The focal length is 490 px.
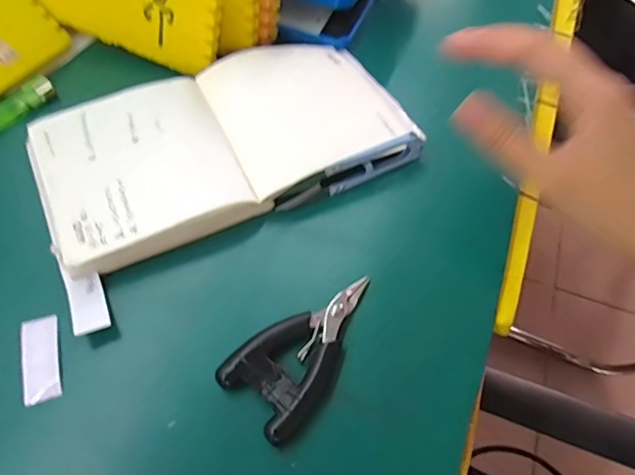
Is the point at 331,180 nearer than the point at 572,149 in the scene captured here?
No

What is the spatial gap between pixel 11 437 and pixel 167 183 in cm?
15.8

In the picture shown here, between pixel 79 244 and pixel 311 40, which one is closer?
pixel 79 244

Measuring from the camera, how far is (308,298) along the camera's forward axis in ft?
0.903

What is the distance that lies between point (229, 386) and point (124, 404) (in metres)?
0.056

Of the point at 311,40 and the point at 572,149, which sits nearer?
the point at 572,149

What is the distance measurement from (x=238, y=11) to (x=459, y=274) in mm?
248

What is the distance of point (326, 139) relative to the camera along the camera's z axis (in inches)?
13.20

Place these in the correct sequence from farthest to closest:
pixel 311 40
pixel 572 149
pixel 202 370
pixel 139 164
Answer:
pixel 311 40
pixel 139 164
pixel 202 370
pixel 572 149

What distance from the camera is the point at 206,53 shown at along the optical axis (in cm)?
36.2

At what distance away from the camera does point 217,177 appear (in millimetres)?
310

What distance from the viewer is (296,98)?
358mm

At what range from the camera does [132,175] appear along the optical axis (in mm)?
303

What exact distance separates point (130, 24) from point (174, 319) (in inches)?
9.14

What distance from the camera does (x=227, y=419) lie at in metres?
0.249

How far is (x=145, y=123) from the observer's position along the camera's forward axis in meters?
0.324

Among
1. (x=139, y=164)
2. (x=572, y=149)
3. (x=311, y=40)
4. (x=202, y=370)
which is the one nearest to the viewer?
(x=572, y=149)

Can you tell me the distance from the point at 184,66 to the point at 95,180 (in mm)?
124

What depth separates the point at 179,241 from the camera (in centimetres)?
29.1

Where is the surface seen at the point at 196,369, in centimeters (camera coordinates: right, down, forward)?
(-6.5, 7.1, 26.2)

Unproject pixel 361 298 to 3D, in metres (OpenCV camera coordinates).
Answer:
(0.025, 0.035, 0.276)

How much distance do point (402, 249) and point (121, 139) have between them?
195 millimetres

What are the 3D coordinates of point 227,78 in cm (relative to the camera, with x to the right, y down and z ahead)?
(-6.7, -11.9, 36.3)
